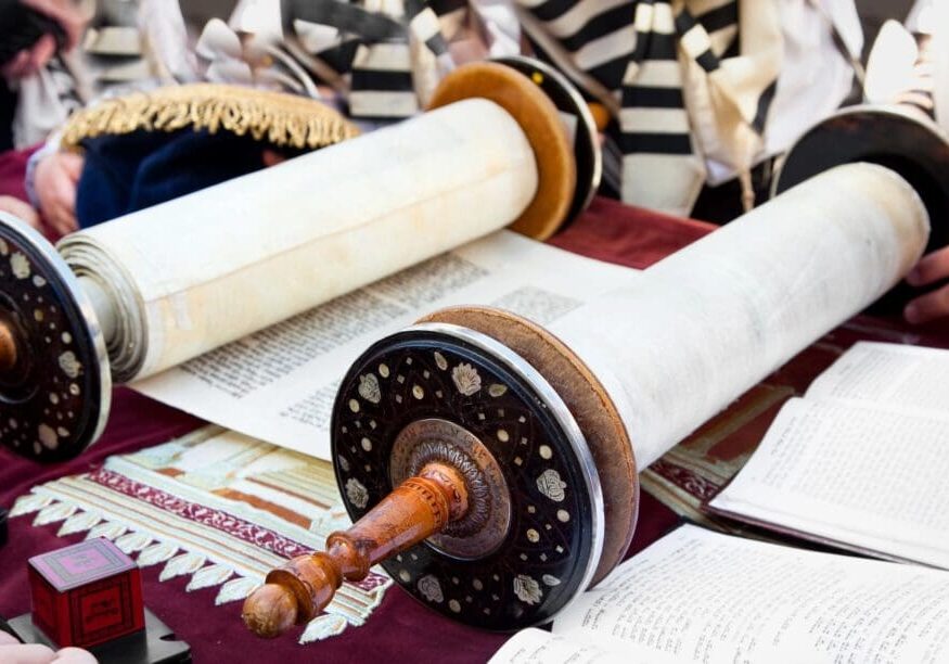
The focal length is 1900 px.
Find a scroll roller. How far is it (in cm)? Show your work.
Position in the image: (579, 408)
Endpoints: (248, 620), (915, 196)
Span in pixels = √((915 - 248)² + (620 - 196)²) = 790 px
True span ≈ 51.1 cm
Distance from the camera = focal length × true span / span in pixels = 1900 × 51.1 / 790 = 122.9 cm
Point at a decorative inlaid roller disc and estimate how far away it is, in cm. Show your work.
Position in the image: (488, 439)
Endpoints: (384, 340), (562, 607)
Span in pixels = √((562 - 384)² + (607 - 340)²) = 321 px
True span ≈ 20.2 cm
Distance from the camera = focal length × true span / span in pixels = 1900 × 20.2 / 321 = 119.6 cm
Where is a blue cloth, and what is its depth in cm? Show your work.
Position in the image: (156, 169)
Endpoints: (76, 191), (265, 143)
Span in pixels = √((265 - 76)² + (191 - 143)²) = 195 px
True span ≈ 18.7 cm
Distance from the camera = focal length × true span / span in pixels = 1900 × 18.7 / 195 = 182.2 cm
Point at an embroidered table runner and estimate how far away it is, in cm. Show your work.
Position in the image: (213, 514)
Endpoints: (34, 488), (388, 579)
Span in pixels = √((388 - 34)² + (579 - 488)²) = 366 px
True span ≈ 26.8 cm
Distance from the camera = focal length × true span / span in pixels = 1900 × 26.8 / 366 = 139.1 cm
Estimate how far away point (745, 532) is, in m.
1.364
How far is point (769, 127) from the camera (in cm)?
191.6
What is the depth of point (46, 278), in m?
1.378
